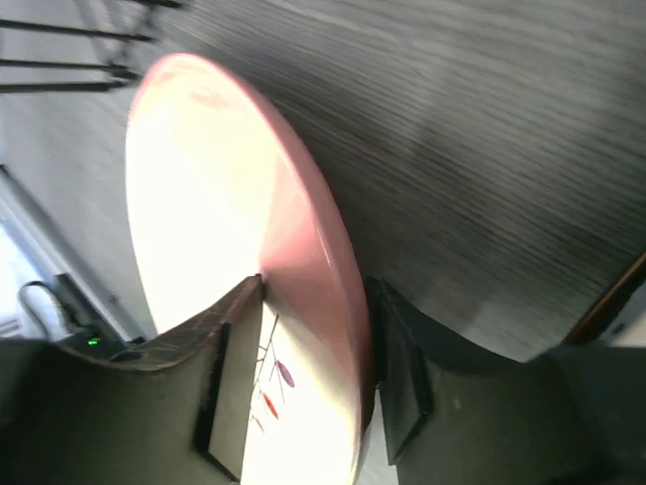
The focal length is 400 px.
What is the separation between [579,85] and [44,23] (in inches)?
13.31

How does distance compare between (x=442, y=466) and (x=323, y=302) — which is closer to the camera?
(x=442, y=466)

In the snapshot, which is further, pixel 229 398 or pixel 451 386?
pixel 229 398

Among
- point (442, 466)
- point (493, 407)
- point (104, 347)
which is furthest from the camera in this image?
point (104, 347)

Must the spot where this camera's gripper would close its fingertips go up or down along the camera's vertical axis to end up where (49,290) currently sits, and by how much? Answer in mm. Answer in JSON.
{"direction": "down", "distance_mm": 33}

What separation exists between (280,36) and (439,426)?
147mm

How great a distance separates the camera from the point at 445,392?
0.207ft

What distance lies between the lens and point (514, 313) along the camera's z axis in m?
0.13

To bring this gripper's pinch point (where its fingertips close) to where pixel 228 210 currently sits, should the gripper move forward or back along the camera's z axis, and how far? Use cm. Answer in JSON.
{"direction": "forward", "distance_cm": 2.6}

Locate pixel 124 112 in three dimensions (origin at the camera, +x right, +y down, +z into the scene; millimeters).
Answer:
(-125, -81, 246)

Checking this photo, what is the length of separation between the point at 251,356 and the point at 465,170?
0.09 m

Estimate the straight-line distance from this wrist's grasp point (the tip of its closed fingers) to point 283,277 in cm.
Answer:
1.4

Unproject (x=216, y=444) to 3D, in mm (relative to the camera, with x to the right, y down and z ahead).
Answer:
(-23, 44, 85)

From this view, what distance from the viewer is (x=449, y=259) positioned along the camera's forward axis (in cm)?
13.7

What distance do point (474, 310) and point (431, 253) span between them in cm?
2.5

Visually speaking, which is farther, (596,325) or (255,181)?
(255,181)

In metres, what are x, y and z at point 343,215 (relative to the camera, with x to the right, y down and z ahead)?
(0.008, -0.011, 0.160)

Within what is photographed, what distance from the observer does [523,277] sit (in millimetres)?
123

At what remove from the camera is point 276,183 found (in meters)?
0.14

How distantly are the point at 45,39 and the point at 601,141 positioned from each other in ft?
1.15

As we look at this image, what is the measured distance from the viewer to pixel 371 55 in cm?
13.3

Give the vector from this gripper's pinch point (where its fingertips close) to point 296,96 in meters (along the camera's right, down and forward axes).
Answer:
(-0.009, -0.076, 0.009)

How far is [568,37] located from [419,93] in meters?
0.04

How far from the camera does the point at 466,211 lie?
0.422 ft

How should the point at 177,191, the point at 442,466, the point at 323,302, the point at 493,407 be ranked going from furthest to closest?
the point at 177,191 > the point at 323,302 > the point at 442,466 > the point at 493,407

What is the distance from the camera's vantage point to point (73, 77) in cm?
27.5

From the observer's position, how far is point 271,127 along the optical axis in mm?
116
